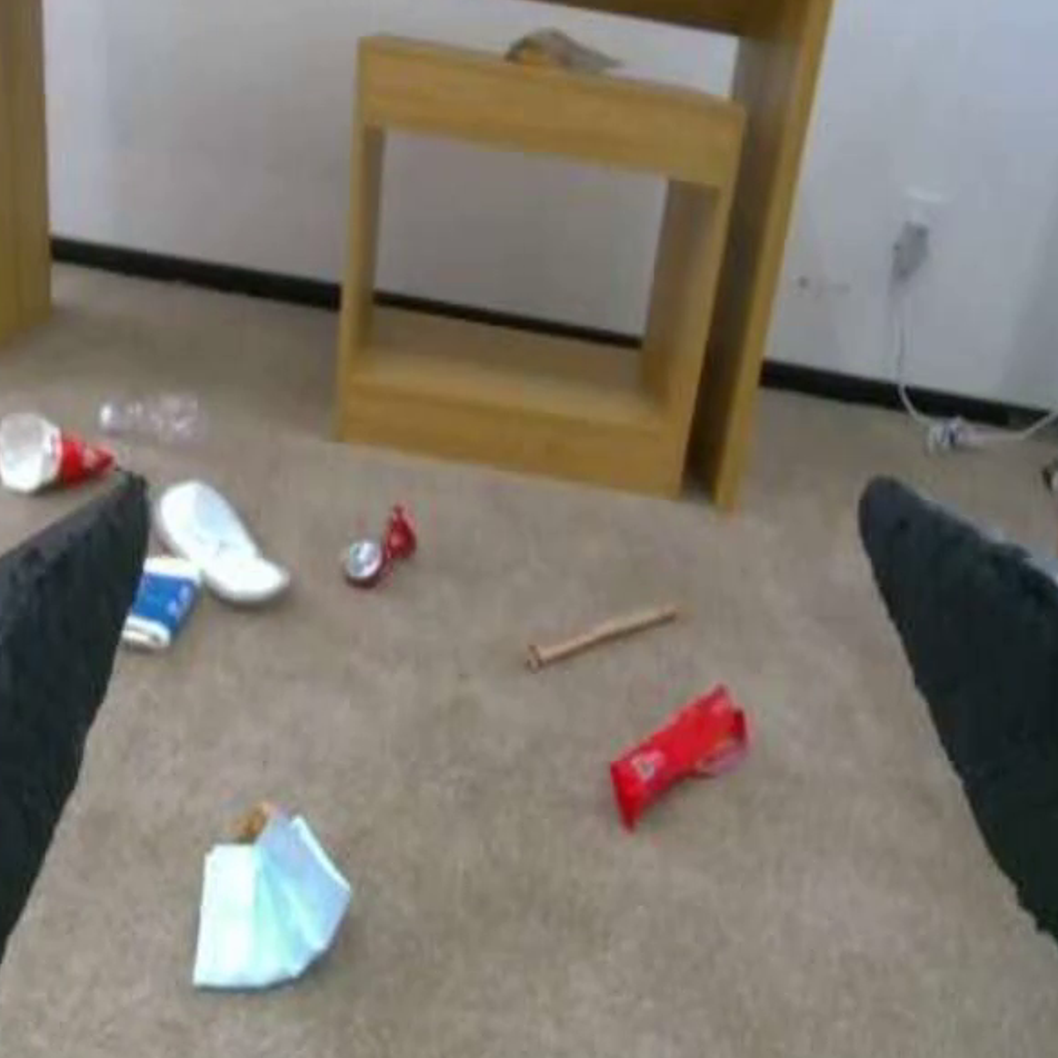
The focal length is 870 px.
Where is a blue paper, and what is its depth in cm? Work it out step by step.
Pixel: (265, 903)
Endpoints: (201, 896), (346, 909)
Span in the image = sqrt((346 - 201)^2 + (909 - 896)^2) = 146 px
True span ≈ 11.5 cm
Distance = focal length * true span / span in the image = 870 * 11.5 / 146 = 68.5 cm
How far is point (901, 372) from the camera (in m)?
2.040
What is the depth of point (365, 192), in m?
1.395
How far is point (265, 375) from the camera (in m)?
1.670
